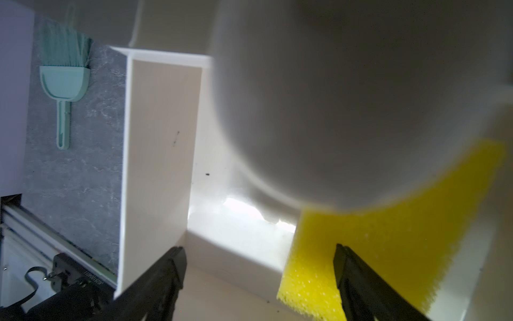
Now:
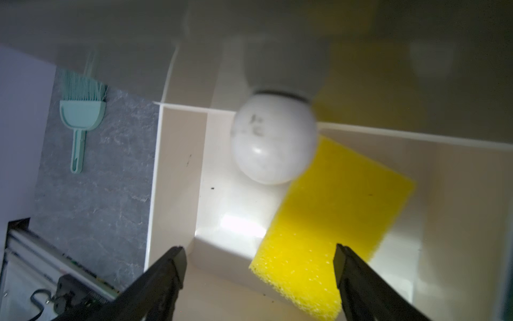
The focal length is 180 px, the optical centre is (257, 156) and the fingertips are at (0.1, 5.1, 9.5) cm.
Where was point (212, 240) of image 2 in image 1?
[208, 235]
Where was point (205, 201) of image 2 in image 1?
[198, 188]
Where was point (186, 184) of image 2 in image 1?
[174, 169]
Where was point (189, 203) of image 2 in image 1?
[178, 191]
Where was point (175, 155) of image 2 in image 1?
[156, 131]
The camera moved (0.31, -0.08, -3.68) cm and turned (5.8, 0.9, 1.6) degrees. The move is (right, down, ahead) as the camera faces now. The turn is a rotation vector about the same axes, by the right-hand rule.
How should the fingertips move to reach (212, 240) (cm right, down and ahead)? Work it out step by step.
In image 1: (208, 235)
Lens distortion: small
Corrected for the turn = (208, 235) rotated by (-5.8, -0.9, -1.6) degrees = (205, 260)
Shift in y = 260 − 240 = 20 px
Pixels from centre = 260 − 156 = 104 px
Depth = (focal length × move down − pixels from centre × move ahead) / shift = (180 × (-0.08) − 104 × (-3.68)) / 20 = (-14.4 − (-382.72)) / 20 = 368.32 / 20 = 18.4 cm
Right of the camera ≈ -4.5 cm
Down from the camera ≈ 8.0 cm
From the fingertips = (right, down, depth) − fingertips = (-4.5, 8.0, 18.4) − (0.1, 5.1, 9.5) = (-4.6, 2.9, 8.9) cm
Between the fingers? no
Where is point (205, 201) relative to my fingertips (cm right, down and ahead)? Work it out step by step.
In image 1: (198, 188)
Lens distortion: small
Corrected for the turn = (198, 188) rotated by (-5.8, -0.9, -1.6) degrees = (195, 209)
Shift in x = 195 − 205 = -10 px
Pixels from centre = 195 − 257 = -62 px
Depth = (focal length × move right − pixels from centre × move ahead) / shift = (180 × 0.31 − (-62) × (-3.68)) / (-10) = (55.8 − 228.16) / (-10) = -172.36 / (-10) = 17.2 cm
Right of the camera ≈ -5.0 cm
Down from the camera ≈ 4.0 cm
From the fingertips = (right, down, depth) − fingertips = (-5.0, 4.0, 17.2) − (0.1, 5.1, 9.5) = (-5.1, -1.1, 7.7) cm
Between the fingers? no
